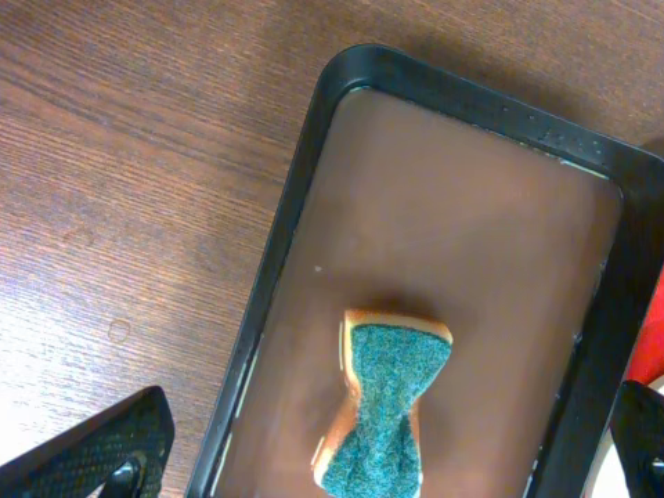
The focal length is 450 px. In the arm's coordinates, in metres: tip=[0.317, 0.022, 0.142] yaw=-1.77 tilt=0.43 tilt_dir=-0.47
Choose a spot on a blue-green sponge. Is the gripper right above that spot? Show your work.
Blue-green sponge: at (388, 401)
Spot straight below the gripper: (359, 301)
Error right in the picture ≈ 0.013 m
Error up in the picture ≈ -0.046 m
Picture right, in the arm's axes = (cos(yaw), sin(yaw)) = (cos(-1.77), sin(-1.77)) = (-0.198, -0.980)
Picture up, in the arm's axes = (-sin(yaw), cos(yaw)) = (0.980, -0.198)
Move = error right × picture right + error up × picture up = 0.013 × (-0.198, -0.980) + (-0.046) × (0.980, -0.198) = (-0.048, -0.004) m
Goal = tip + move = (0.317, 0.022) + (-0.048, -0.004) = (0.269, 0.018) m
Length of the move = √((-0.048)² + (-0.004)²) = 0.048 m
Lined up (within 0.02 m)? 0.048 ≥ 0.02, so no
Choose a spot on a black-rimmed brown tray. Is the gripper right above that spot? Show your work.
Black-rimmed brown tray: at (505, 118)
Spot straight below the gripper: (359, 301)
Error right in the picture ≈ 0.072 m
Error up in the picture ≈ 0.096 m
Picture right, in the arm's axes = (cos(yaw), sin(yaw)) = (cos(-1.77), sin(-1.77)) = (-0.198, -0.980)
Picture up, in the arm's axes = (-sin(yaw), cos(yaw)) = (0.980, -0.198)
Move = error right × picture right + error up × picture up = 0.072 × (-0.198, -0.980) + 0.096 × (0.980, -0.198) = (0.080, -0.090) m
Goal = tip + move = (0.317, 0.022) + (0.080, -0.090) = (0.397, -0.068) m
Length of the move = √(0.080² + (-0.090)²) = 0.120 m
Lined up (within 0.02 m)? 0.120 ≥ 0.02, so no
